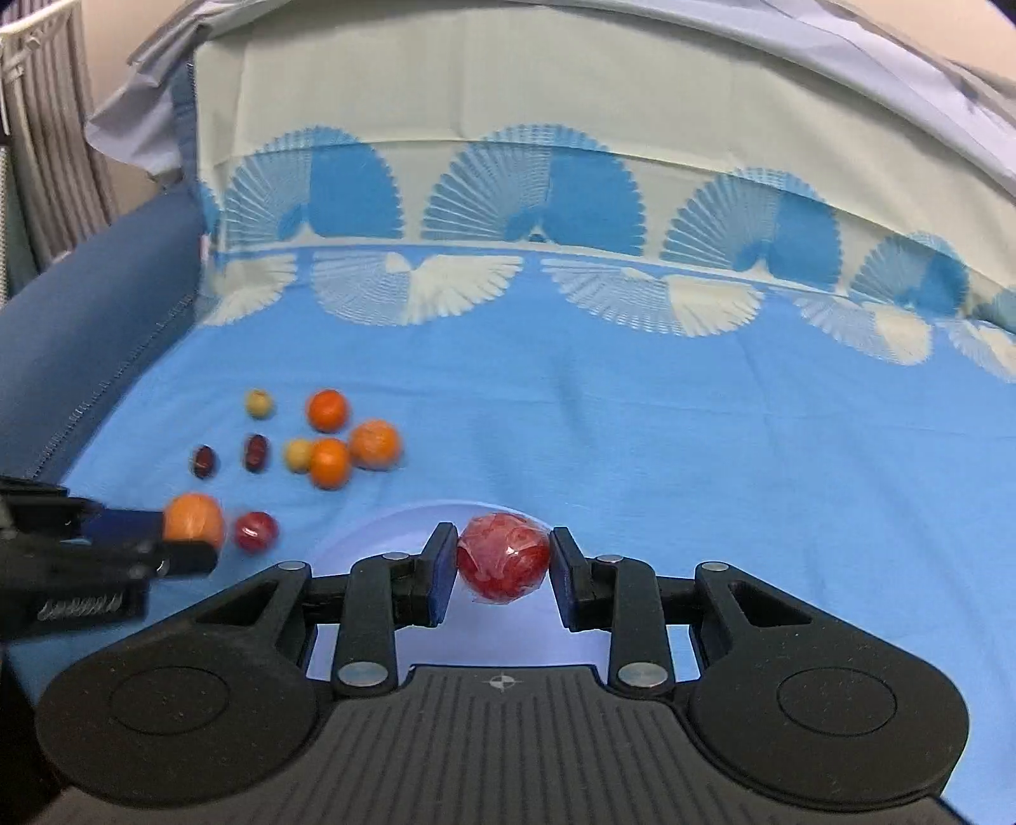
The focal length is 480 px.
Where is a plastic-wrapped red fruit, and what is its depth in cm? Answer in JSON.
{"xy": [502, 551], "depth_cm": 13.6}
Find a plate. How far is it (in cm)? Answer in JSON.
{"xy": [520, 634], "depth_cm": 25.3}
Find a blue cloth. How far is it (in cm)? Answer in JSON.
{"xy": [858, 482], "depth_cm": 31.4}
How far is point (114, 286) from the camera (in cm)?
38.7
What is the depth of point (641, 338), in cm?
46.1
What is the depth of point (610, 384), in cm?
40.9
